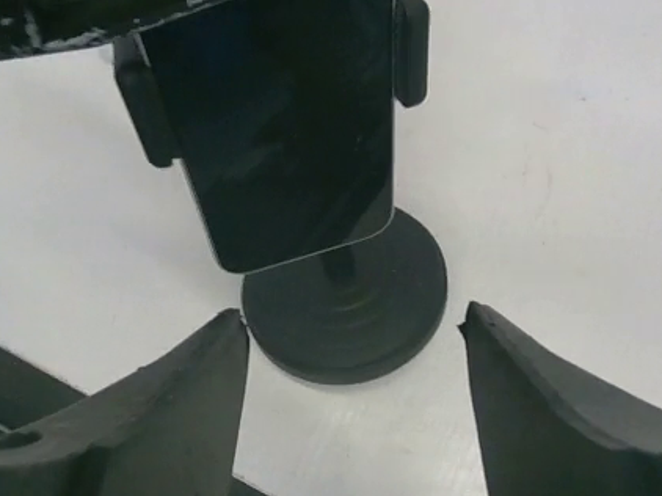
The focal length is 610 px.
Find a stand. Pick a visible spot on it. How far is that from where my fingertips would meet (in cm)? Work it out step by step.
Where the fingertips would meet: at (355, 319), depth ≈ 14.9 cm
Stand: at (344, 316), depth ≈ 33.2 cm
Ahead = object depth − fingertip depth = 33.2 − 14.9 = 18.3 cm
Right of the fingertips ≈ -0.8 cm
Down from the fingertips ≈ 2.0 cm
Straight-line distance = √(ahead² + right² + down²) = √(18.3² + (-0.8)² + 2.0²) = 18.4 cm
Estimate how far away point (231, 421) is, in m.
0.130
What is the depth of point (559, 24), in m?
0.421
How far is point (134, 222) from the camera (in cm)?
37.6
